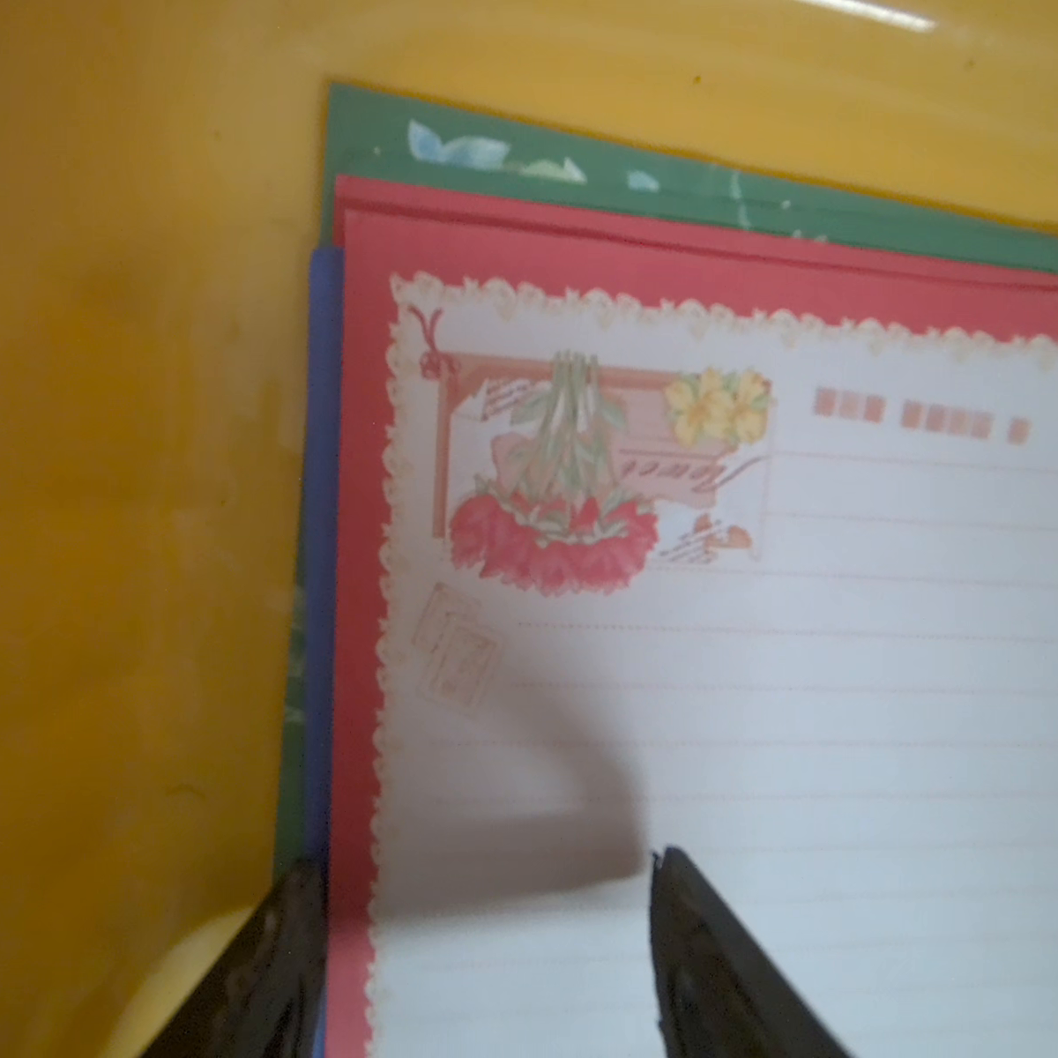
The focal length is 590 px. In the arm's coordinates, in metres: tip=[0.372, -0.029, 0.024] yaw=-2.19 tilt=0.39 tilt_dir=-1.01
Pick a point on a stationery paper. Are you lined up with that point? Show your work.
Stationery paper: at (835, 567)
Where the gripper would land: (487, 870)
Error right in the image ~ 0.057 m
Error up in the image ~ 0.046 m
Image right, in the arm's axes = (cos(yaw), sin(yaw)) = (cos(-2.19), sin(-2.19)) = (-0.580, -0.814)
Image up, in the arm's axes = (-sin(yaw), cos(yaw)) = (0.814, -0.580)
Move = error right * image right + error up * image up = 0.057 * (-0.580, -0.814) + 0.046 * (0.814, -0.580) = (0.004, -0.073) m
New position = tip + move = (0.372, -0.029) + (0.004, -0.073) = (0.376, -0.102) m
Distance to move = sqrt(0.004**2 + (-0.073)**2) = 0.073 m
Lined up (within 0.02 m)? 0.073 >= 0.02, so no
